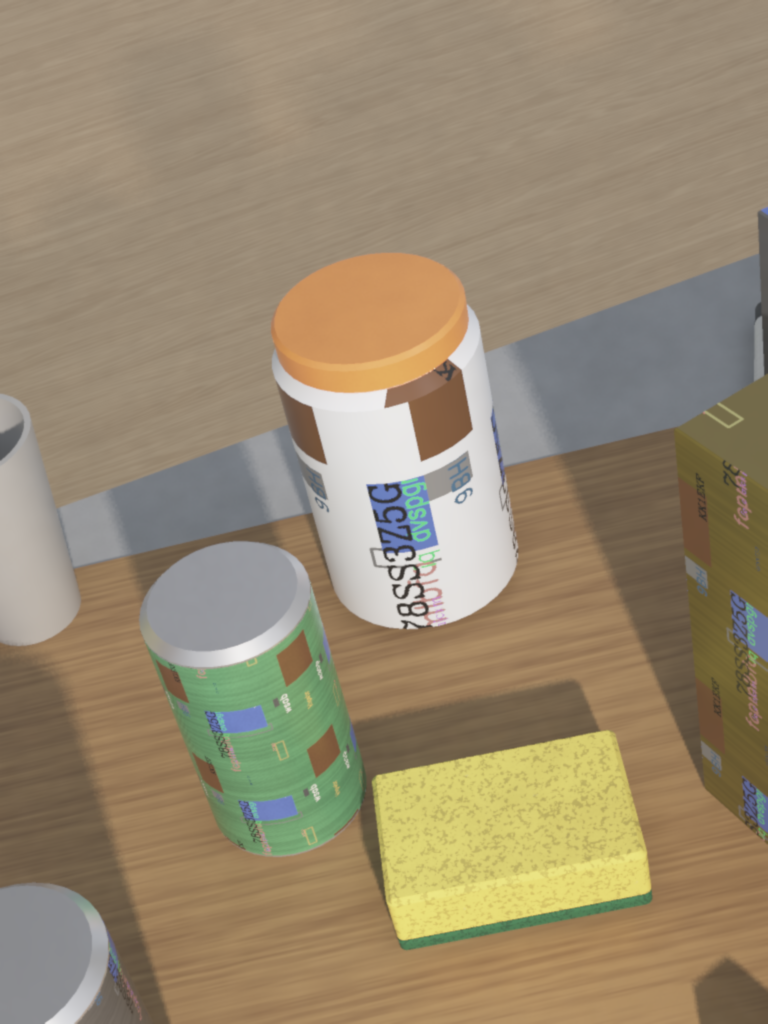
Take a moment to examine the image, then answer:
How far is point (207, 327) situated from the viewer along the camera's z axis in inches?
94.52

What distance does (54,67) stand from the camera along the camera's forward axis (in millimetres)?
3137

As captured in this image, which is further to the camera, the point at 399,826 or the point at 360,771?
the point at 360,771

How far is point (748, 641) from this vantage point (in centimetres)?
58.1

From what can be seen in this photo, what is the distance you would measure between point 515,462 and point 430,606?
0.408 feet

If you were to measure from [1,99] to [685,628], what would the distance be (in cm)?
260.6

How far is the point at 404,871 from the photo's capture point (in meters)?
0.63

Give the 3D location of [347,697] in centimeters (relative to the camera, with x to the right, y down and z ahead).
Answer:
(-1.6, 8.2, 74.8)

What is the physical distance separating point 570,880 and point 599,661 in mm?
135

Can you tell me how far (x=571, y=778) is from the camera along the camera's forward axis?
65.2 centimetres

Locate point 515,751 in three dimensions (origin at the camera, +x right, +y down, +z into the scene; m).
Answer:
(0.052, 0.095, 0.667)

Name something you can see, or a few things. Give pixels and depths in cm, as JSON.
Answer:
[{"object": "jar", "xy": [396, 438], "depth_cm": 69.0}, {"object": "can", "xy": [256, 696], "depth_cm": 62.2}]

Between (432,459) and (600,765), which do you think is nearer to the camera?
(600,765)

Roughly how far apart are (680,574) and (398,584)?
13.0 cm

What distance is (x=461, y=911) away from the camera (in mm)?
631

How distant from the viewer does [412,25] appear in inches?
118.03

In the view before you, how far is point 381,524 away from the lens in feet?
2.37
